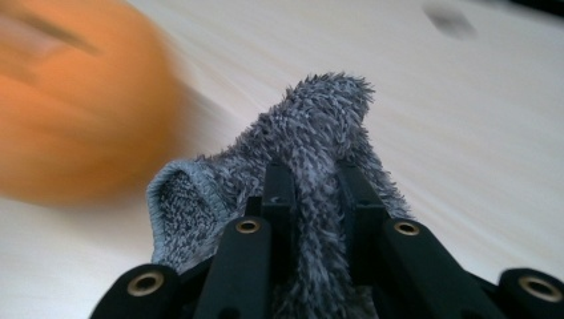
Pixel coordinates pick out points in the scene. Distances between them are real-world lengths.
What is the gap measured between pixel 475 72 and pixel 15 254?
0.39m

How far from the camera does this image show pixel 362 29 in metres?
0.33

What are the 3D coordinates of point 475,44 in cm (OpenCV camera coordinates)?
(21.3, -12.6, 31.5)

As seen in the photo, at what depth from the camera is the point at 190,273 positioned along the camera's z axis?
0.07 metres

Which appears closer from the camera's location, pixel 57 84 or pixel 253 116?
pixel 57 84

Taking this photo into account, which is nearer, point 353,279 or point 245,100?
point 353,279

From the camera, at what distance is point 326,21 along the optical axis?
13.16 inches

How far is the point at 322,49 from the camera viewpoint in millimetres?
298

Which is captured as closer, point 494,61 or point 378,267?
point 378,267

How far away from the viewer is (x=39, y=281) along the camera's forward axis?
0.508 feet

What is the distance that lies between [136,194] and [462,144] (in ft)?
0.79

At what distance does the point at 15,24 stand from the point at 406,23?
0.35 metres

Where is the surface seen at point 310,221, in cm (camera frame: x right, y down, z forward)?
(0.8, 1.7, 8.0)

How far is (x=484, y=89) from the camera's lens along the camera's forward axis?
267 millimetres

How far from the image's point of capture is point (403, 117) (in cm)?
24.0

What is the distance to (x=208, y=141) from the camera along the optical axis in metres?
0.22

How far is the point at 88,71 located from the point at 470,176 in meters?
0.25

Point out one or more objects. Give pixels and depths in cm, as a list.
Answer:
- grey fuzzy sock (318, 133): 9.4 cm
